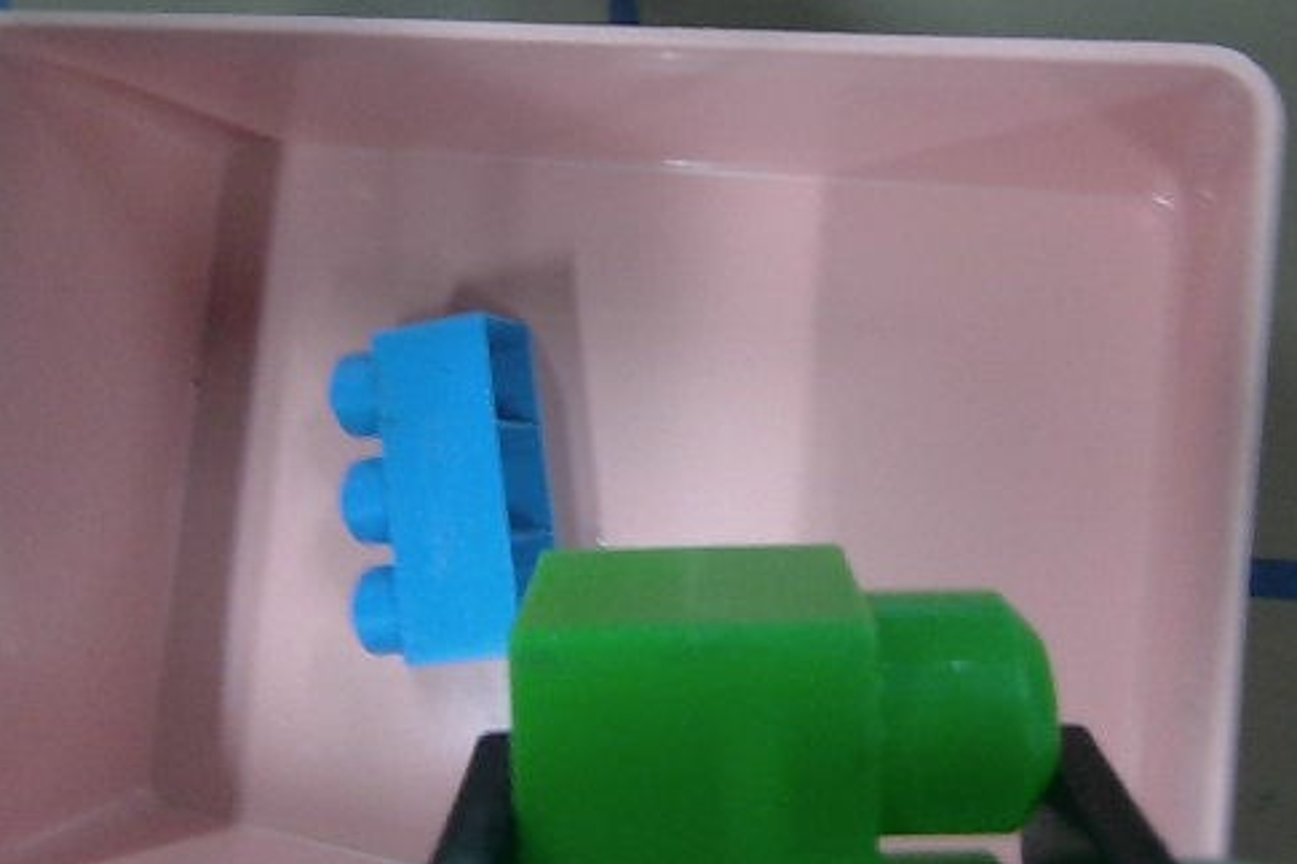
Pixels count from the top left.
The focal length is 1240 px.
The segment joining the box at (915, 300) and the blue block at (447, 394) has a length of 13.4 centimetres.
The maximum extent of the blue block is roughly 9.3 centimetres.
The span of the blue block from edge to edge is 6.1 centimetres.
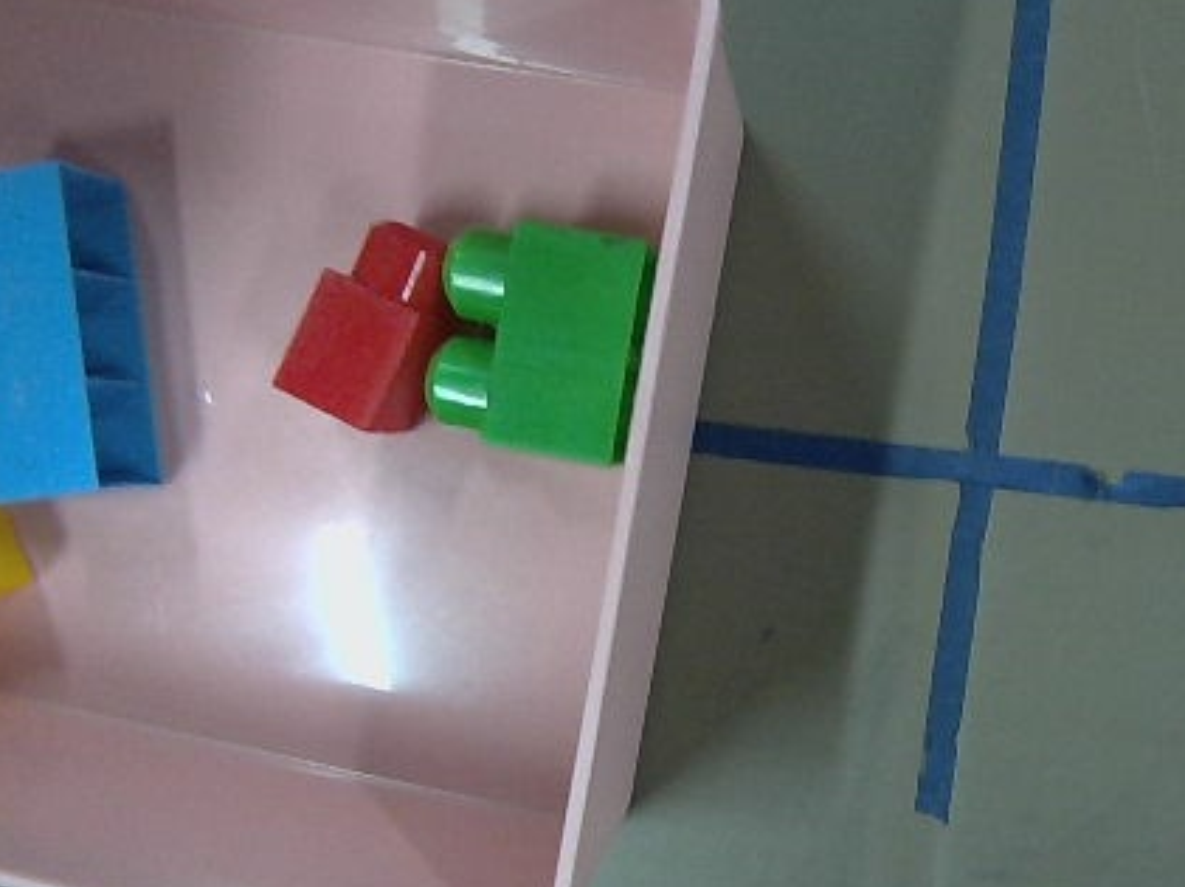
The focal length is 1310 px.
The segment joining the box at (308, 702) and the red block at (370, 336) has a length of 11.9 centimetres.
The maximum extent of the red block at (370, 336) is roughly 5.8 centimetres.
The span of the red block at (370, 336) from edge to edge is 3.6 centimetres.
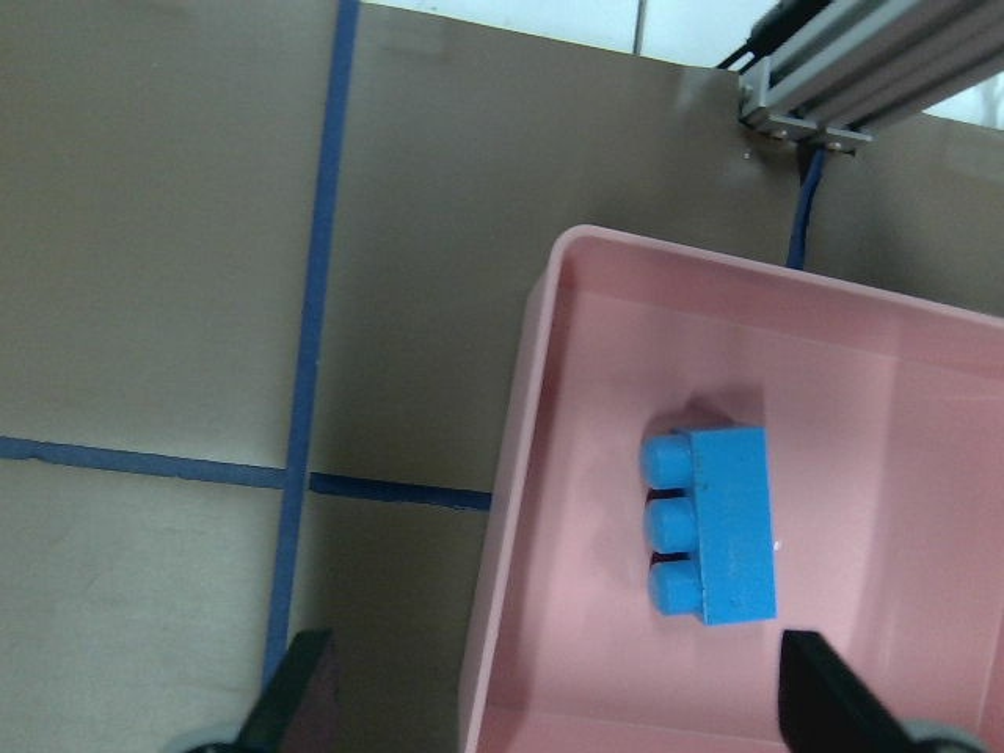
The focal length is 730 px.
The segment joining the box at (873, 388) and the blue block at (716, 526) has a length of 12.7 centimetres.
